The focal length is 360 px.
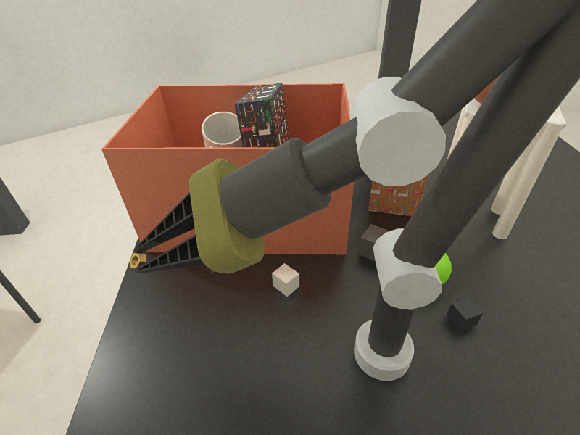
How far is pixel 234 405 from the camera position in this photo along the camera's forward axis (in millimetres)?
460

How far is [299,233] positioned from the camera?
2.057ft

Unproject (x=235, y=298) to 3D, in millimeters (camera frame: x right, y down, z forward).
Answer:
(-90, 133, 589)

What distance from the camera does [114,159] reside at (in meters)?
0.544

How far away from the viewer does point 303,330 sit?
0.541 metres

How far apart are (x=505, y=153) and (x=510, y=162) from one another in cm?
1.2

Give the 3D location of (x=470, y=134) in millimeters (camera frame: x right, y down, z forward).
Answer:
(142, -65, 281)

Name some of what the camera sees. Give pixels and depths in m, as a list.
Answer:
- block (286, 279): 0.573 m
- nut (138, 260): 0.386 m

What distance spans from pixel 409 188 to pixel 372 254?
0.159 meters

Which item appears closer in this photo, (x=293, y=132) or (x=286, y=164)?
(x=286, y=164)

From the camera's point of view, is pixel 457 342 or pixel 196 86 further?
pixel 196 86

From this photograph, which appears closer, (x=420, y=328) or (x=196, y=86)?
(x=420, y=328)

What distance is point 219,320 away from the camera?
55.8 cm

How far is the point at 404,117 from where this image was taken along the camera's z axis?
0.231m

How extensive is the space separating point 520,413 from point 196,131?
2.440 ft

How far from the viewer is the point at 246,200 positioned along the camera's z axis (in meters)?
0.292

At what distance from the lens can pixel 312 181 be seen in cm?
28.0

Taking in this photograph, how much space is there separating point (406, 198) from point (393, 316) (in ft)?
1.160
